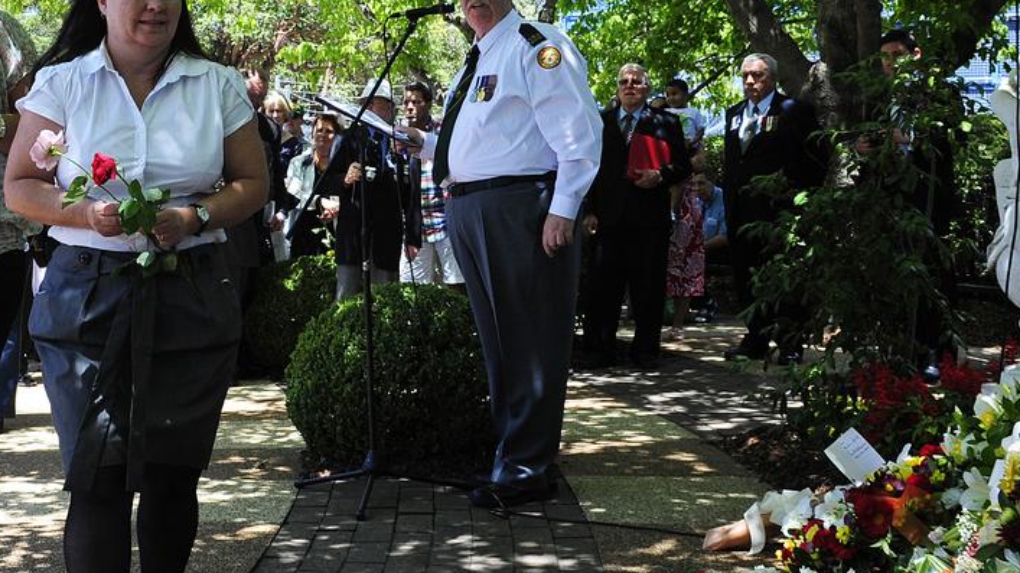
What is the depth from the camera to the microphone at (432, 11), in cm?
600.8
